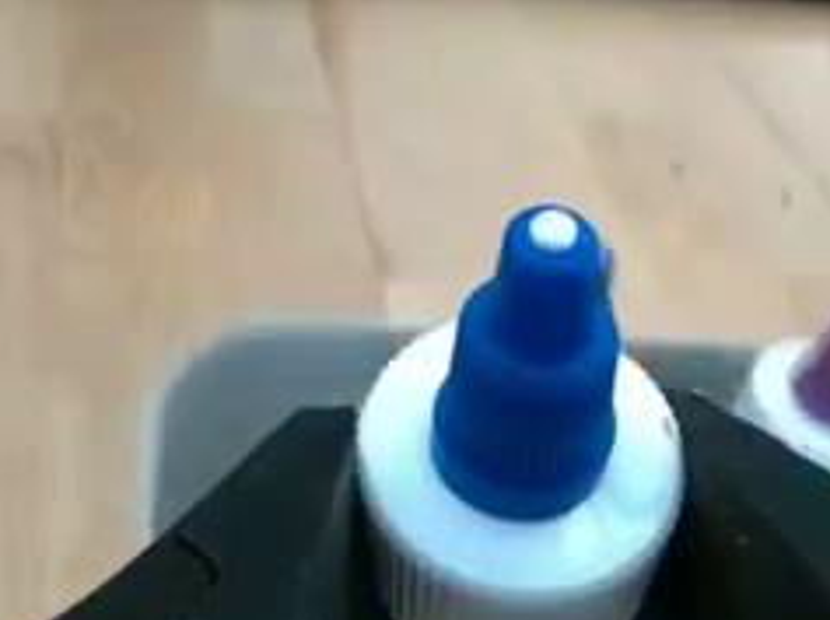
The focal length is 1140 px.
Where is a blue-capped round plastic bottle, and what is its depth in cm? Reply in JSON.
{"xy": [520, 478], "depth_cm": 8.2}
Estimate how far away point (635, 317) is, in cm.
35.0
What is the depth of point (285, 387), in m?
0.203
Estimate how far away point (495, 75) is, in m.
0.449
